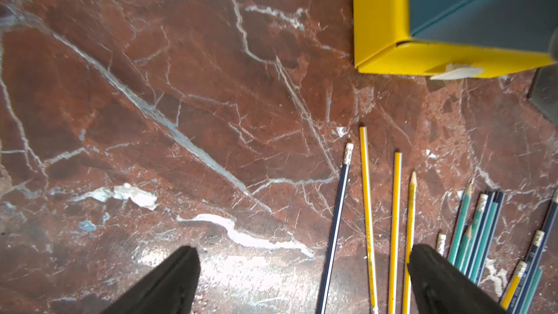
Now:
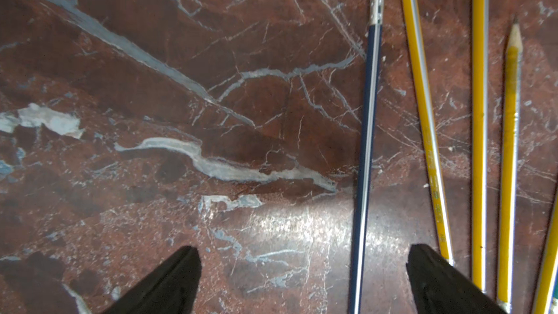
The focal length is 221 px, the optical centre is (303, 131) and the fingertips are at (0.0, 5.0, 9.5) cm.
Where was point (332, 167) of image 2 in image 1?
[313, 242]
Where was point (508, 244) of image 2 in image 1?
[407, 297]
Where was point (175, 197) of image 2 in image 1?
[210, 256]
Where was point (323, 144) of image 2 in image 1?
[310, 227]
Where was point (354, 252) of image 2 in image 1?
[320, 300]
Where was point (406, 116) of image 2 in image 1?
[357, 214]
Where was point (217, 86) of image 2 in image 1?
[253, 185]
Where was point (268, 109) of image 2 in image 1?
[281, 202]
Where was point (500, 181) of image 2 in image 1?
[405, 257]
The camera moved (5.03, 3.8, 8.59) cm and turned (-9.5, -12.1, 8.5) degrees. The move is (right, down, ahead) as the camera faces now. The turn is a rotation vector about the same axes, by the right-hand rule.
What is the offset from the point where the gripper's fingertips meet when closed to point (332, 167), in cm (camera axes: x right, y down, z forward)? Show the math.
Match in image 1: (313, 242)
Lens distortion: small
Without the rotation = (313, 242) rotated by (9.5, 12.1, -8.5) degrees = (372, 197)
Parallax in x = 372 - 332 = 40 px
Pixels from centre = 372 - 303 = 69 px
Depth = (focal length * move right - pixels from centre * move ahead) / parallax = (221 * 5.03 - 69 * 8.59) / 40 = (1111.63 - 592.71) / 40 = 518.92 / 40 = 13.0 cm
Right of the camera = (x - centre x) * depth / focal length = (332 - 303) * 13.0 / 221 = 1.7 cm
Down from the camera = (y - centre y) * depth / focal length = (167 - 131) * 13.0 / 221 = 2.1 cm
From the fingertips = (right, down, depth) - fingertips = (1.7, 2.1, 13.0) - (0.0, 5.0, 9.5) = (1.7, -2.9, 3.5) cm
Is that point where the fingertips would close? no
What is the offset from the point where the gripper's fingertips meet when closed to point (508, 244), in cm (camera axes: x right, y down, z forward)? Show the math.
Match in image 1: (407, 297)
Lens distortion: small
Without the rotation = (407, 297) rotated by (9.5, 12.1, -8.5) degrees = (479, 243)
Parallax in x = 479 - 508 = -29 px
Pixels from centre = 479 - 303 = 176 px
Depth = (focal length * move right - pixels from centre * move ahead) / parallax = (221 * 5.03 - 176 * 8.59) / (-29) = (1111.63 - 1511.84) / (-29) = -400.21 / (-29) = 13.8 cm
Right of the camera ≈ 12.9 cm
Down from the camera ≈ 6.6 cm
From the fingertips = (right, down, depth) - fingertips = (12.9, 6.6, 13.8) - (0.0, 5.0, 9.5) = (12.9, 1.6, 4.3) cm
Is that point where the fingertips would close? no
